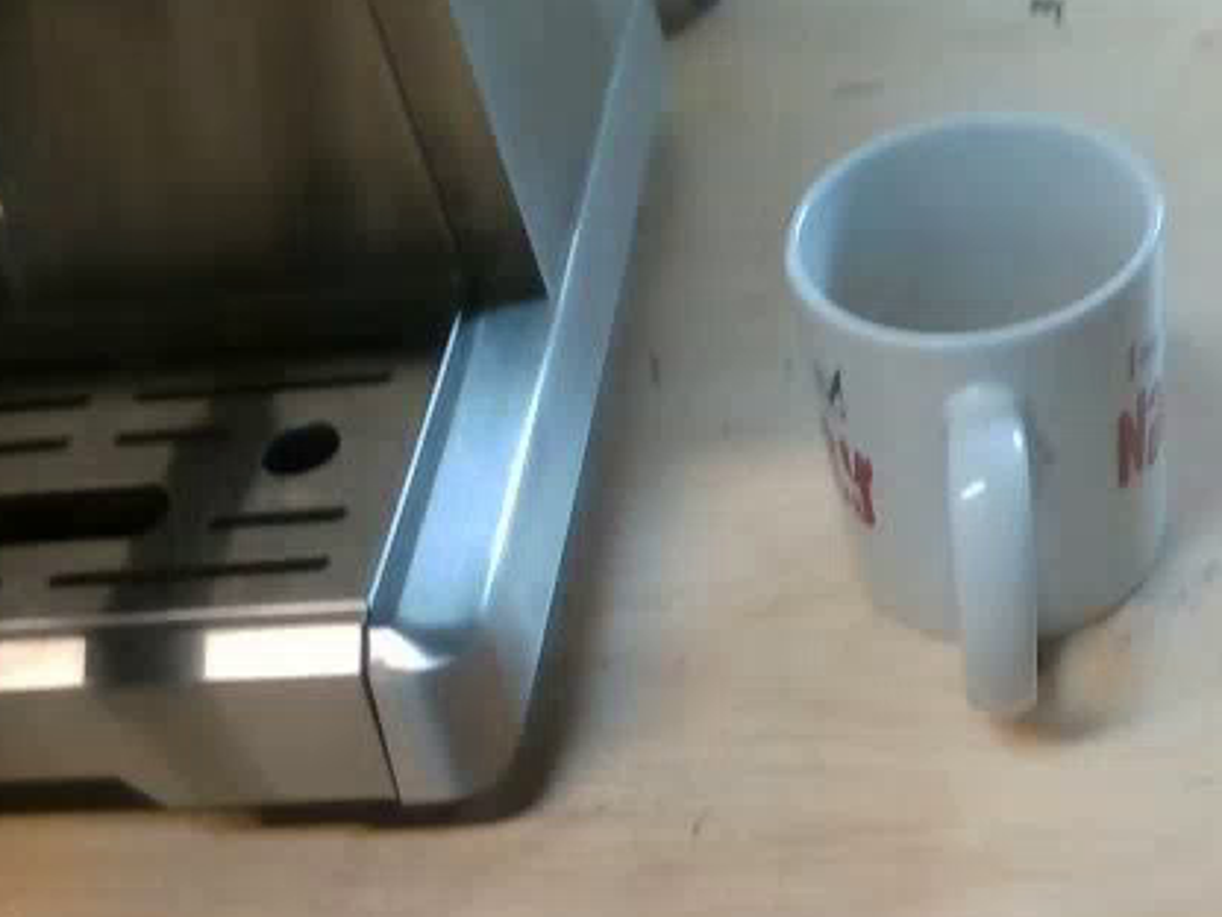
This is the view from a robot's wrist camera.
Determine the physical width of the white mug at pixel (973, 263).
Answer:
Approximately 7.4 centimeters.
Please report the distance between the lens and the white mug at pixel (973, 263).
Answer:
Approximately 43.0 centimeters.
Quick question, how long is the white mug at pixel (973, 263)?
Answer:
Approximately 13.6 centimeters.
